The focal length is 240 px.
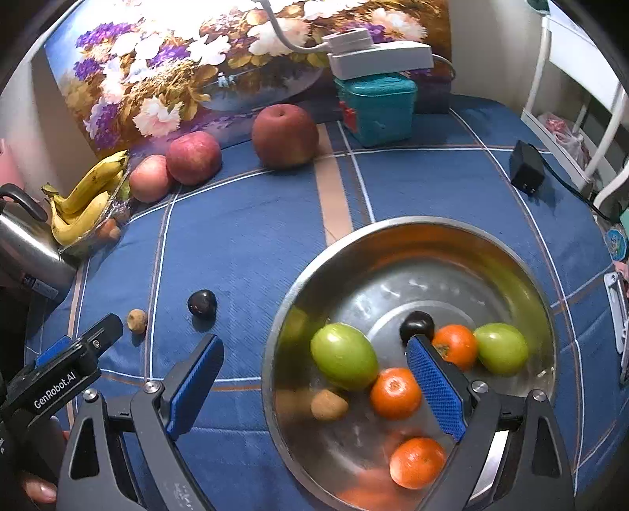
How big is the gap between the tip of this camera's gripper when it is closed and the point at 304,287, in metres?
0.05

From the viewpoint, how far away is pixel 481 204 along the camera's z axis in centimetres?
20.9

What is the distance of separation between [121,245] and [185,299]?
0.18 meters

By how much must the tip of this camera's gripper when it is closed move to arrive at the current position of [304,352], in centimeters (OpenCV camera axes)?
(-0.8, 2.4, 4.2)

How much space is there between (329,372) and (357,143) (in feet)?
0.86

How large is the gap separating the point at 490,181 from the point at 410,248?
6.50 inches

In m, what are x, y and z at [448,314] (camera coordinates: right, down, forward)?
(0.111, 0.036, 0.173)

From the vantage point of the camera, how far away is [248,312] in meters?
0.20

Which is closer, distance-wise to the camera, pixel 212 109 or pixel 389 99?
pixel 389 99

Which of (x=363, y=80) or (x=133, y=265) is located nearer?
(x=363, y=80)

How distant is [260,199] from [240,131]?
14.1 centimetres

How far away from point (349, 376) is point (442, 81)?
399 mm

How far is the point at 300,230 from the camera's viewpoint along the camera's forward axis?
0.746ft

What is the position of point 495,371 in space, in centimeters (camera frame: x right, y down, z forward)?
(13.4, 7.5, 12.8)

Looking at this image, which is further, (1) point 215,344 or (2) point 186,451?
(2) point 186,451

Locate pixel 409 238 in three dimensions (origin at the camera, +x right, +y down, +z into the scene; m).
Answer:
(0.077, -0.025, 0.183)

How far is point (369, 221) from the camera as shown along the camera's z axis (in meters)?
0.22

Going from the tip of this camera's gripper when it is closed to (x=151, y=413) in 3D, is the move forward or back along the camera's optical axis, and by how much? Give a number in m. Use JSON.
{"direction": "back", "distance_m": 0.076}

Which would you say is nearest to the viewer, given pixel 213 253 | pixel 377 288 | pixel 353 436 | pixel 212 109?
pixel 353 436

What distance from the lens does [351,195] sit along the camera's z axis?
0.23 meters

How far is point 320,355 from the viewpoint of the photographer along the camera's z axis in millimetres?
148

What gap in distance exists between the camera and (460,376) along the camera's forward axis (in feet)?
0.24

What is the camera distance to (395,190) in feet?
0.76

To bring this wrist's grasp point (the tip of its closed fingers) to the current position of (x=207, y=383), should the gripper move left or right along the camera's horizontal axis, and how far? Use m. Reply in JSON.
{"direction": "left", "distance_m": 0.047}

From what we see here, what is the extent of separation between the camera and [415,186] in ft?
0.75

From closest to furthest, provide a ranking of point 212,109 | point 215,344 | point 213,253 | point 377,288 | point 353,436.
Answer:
point 215,344 → point 353,436 → point 377,288 → point 213,253 → point 212,109

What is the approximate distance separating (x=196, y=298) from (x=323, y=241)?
0.13 metres
